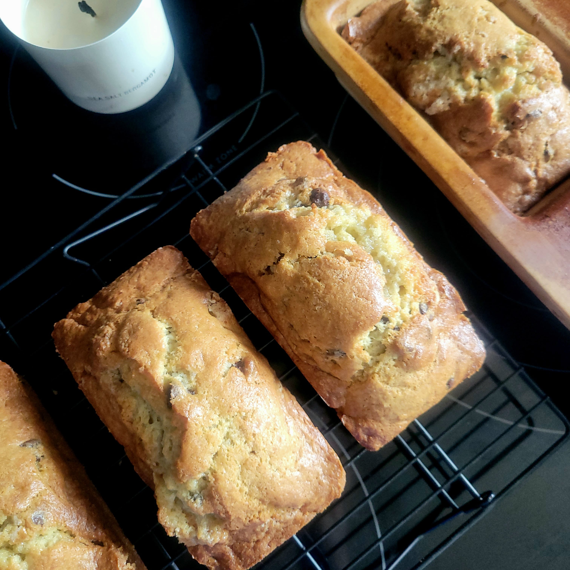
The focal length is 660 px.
What depth would a depth sensor at the camera report for point 246,239? Tell me briefly. From the viewpoint of this photo, point 246,239 is 311 mm away.
Can you tell how far point 12,473 is from the camera? Tell me briefly. The estimated depth of point 12,473 from the camera is 290 mm.
How far do you reckon point 246,239 is from the mini banana bread loaf @ 341,290? Tell me briefly. The distance from point 246,239 to the mini banana bread loaf @ 341,290 is 52 mm.
Tell me how far into the scene point 324,342 sits, measured from the camera. Tell me briefly. Point 324,342 is at a depth of 299 mm.
Kindly provide the distance between point 170,283 and point 12,473. Tell me briefly. The segment joining point 170,283 and point 12,473 has a length of 109 mm.
Less than 560 mm from the camera: is that where the mini banana bread loaf @ 341,290 is? yep
Could you estimate how far point 170,283 is from the camera? Tell me briefly. Point 170,283 appears at a camera distance of 320 mm.
